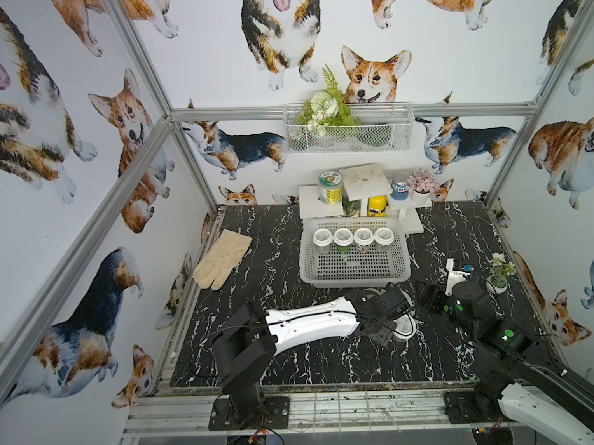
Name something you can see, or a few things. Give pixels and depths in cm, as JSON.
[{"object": "white plastic perforated basket", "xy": [335, 252], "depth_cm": 106.6}, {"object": "beige work glove", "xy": [220, 259], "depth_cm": 106.2}, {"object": "artificial green fern flowers", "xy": [329, 108], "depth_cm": 78.3}, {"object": "pink flower pot", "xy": [421, 184], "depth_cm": 94.2}, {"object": "blue white small jar", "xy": [400, 192], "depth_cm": 100.0}, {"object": "small green plant pot", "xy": [351, 207], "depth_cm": 111.9}]
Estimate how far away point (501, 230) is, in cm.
120.8
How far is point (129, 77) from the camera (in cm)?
78.6
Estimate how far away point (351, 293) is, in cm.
59.7
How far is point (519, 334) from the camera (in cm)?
55.8
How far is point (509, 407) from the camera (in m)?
0.62
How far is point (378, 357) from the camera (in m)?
0.84
